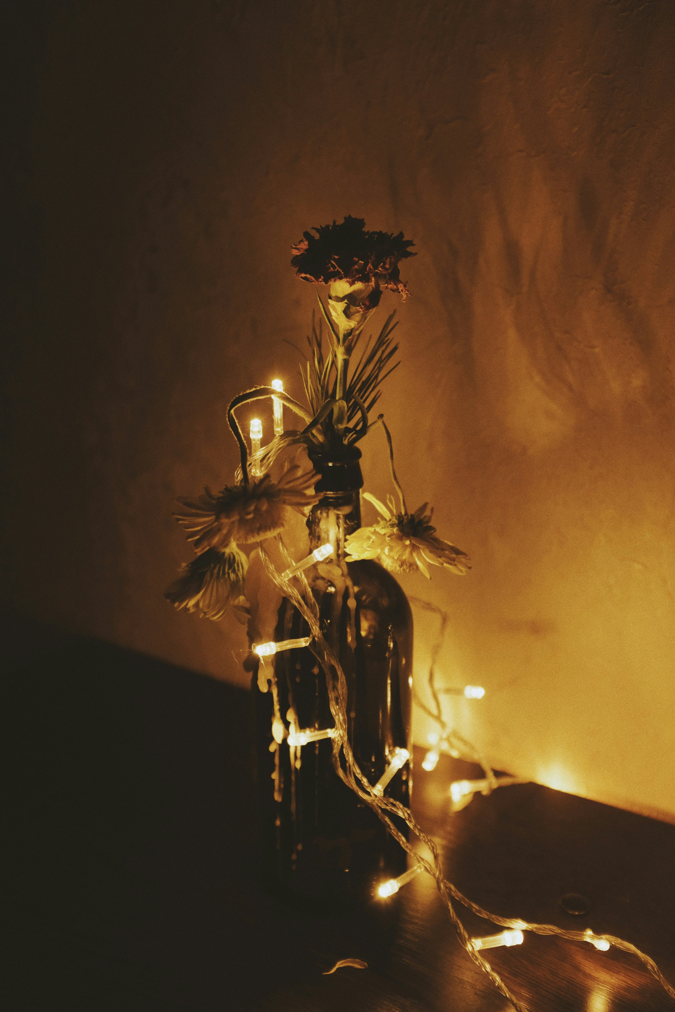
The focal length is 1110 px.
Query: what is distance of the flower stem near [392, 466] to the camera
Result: 67.6 cm
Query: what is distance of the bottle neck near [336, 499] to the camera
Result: 69.4 cm
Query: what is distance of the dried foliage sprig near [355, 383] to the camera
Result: 72.9 cm
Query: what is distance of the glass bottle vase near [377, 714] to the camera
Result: 73.7 cm
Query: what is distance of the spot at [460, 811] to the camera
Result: 83.1 cm
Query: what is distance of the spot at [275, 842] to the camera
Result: 74.1 cm
